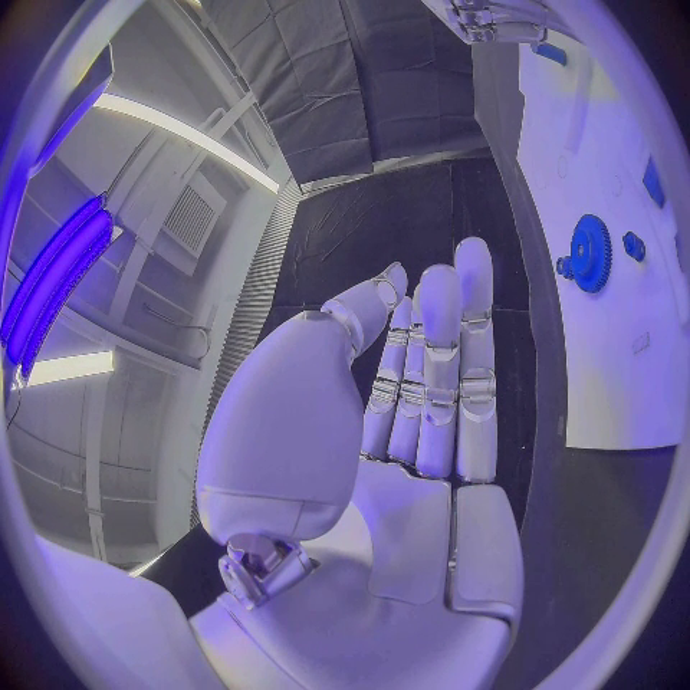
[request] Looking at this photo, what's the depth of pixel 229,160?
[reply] Approx. 109.4 cm
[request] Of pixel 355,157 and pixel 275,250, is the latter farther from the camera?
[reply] Yes
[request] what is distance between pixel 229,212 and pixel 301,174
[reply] Approx. 117.8 cm
